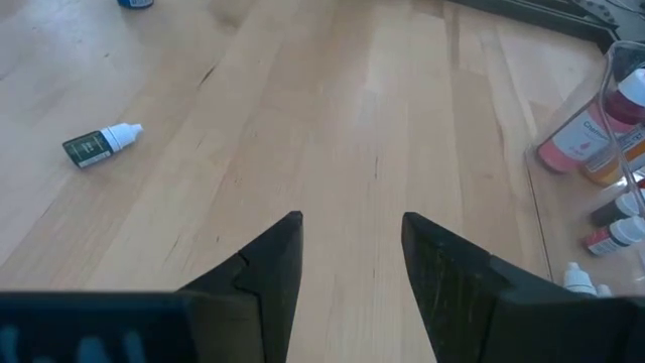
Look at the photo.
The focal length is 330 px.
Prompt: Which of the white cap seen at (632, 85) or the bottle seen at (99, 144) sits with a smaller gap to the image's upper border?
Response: the white cap

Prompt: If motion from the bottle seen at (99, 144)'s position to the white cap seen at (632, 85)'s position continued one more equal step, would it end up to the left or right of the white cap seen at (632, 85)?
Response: right

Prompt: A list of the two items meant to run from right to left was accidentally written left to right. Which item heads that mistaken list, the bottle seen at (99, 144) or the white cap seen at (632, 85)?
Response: the bottle

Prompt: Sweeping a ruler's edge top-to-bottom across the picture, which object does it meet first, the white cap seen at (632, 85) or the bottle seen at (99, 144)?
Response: the white cap

